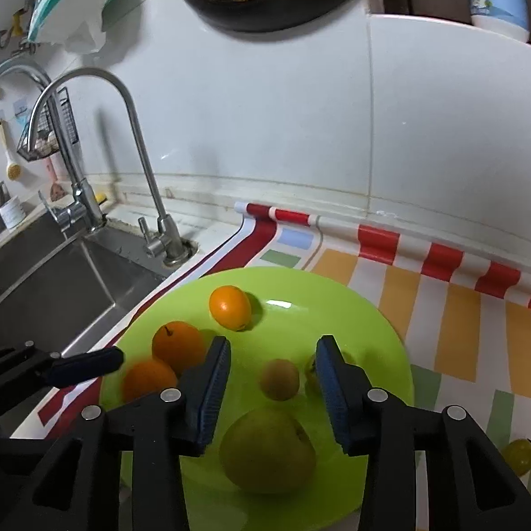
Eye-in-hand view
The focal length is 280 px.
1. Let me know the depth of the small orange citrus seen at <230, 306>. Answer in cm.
20.6 cm.
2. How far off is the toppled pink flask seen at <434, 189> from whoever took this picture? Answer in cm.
No toppled pink flask in this image.
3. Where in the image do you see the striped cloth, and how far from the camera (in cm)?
<493, 319>, 19.4 cm
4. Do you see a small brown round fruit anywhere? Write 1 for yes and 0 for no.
1
